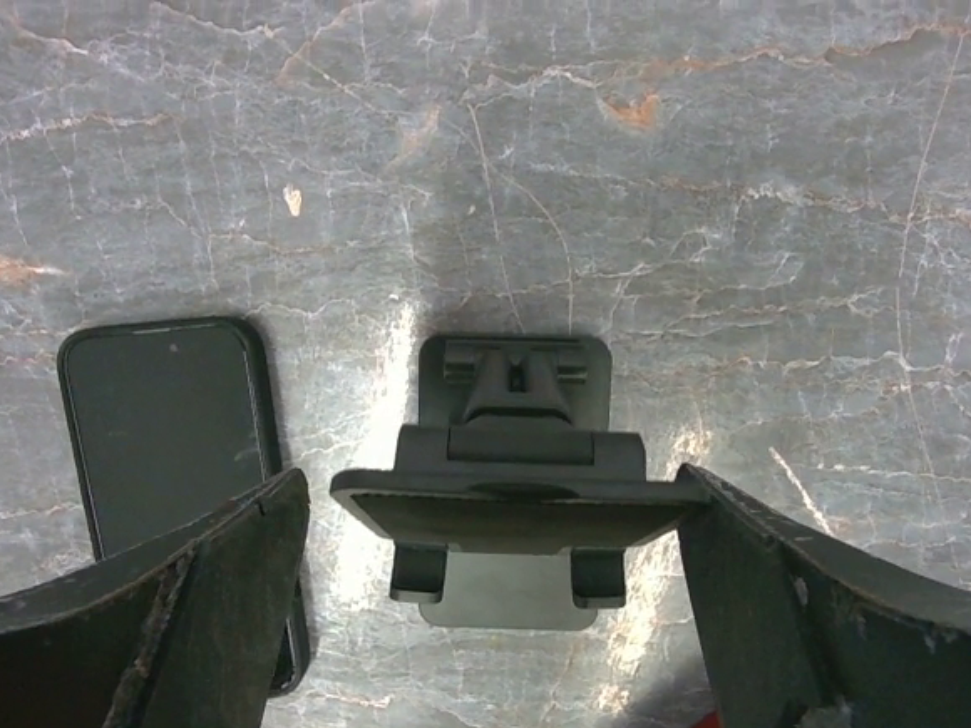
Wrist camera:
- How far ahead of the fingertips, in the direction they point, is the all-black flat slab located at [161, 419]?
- 6.9 centimetres
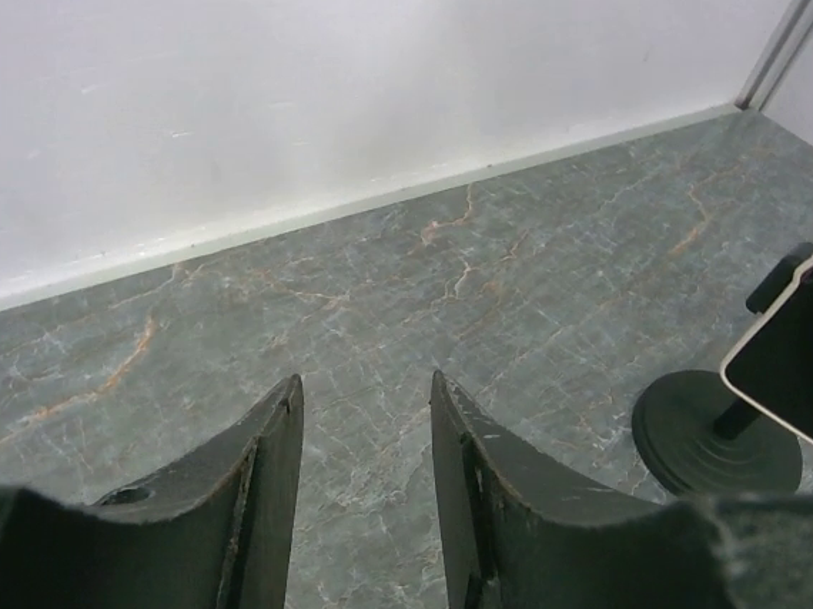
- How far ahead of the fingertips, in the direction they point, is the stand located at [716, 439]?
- 10.4 centimetres
